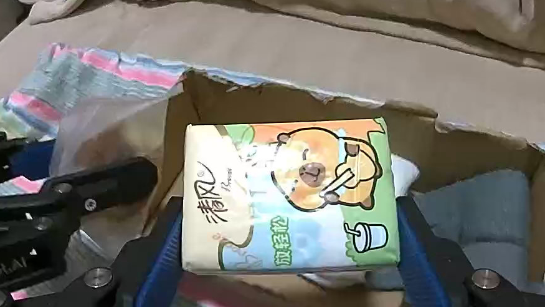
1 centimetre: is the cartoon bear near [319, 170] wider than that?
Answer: yes
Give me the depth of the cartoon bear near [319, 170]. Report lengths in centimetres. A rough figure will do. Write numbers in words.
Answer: eleven centimetres
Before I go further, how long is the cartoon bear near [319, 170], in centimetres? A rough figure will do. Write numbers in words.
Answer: three centimetres
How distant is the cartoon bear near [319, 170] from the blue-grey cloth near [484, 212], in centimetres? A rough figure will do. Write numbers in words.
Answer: fourteen centimetres
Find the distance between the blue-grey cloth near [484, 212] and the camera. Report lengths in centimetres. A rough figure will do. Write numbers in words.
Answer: twenty centimetres
